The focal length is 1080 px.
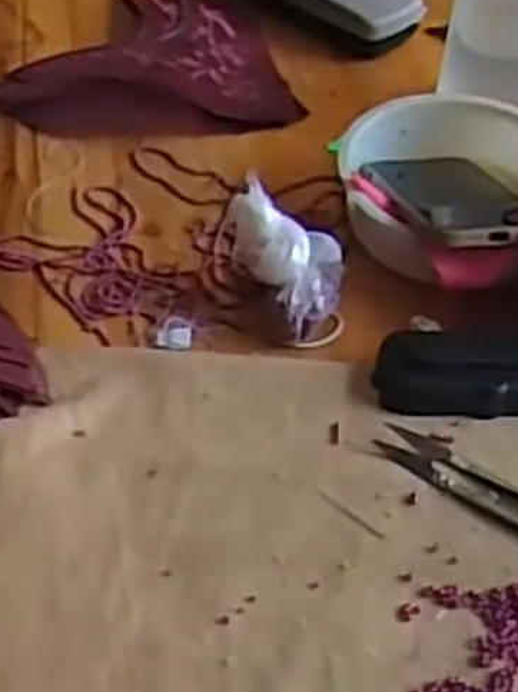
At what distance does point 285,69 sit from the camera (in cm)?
83.3

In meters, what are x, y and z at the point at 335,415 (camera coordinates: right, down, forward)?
(0.040, 0.037, 0.567)

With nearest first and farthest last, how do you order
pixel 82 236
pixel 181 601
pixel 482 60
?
1. pixel 181 601
2. pixel 82 236
3. pixel 482 60

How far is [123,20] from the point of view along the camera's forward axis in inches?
34.13

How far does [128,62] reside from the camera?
30.66 inches

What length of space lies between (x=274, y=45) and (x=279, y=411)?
384 millimetres

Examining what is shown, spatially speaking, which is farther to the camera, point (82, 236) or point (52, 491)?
point (82, 236)

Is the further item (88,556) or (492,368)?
(492,368)

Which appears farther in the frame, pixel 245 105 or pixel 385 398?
pixel 245 105

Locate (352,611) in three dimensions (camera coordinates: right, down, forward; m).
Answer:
(0.043, 0.120, 0.483)

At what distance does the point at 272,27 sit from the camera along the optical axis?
86.2 centimetres

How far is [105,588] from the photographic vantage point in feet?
1.590

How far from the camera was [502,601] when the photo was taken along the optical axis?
490mm

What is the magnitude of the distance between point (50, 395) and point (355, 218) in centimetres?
23.1

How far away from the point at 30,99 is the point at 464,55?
298 mm

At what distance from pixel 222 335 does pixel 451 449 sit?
14.8cm

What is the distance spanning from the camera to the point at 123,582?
48.8cm

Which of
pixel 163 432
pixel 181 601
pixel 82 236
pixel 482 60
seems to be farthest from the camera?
pixel 482 60

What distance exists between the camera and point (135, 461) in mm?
530

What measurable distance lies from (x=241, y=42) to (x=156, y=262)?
25.2 cm

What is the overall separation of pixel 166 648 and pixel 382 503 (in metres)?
0.129

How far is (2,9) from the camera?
0.860 meters

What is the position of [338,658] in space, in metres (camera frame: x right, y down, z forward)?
(0.035, 0.137, 0.466)
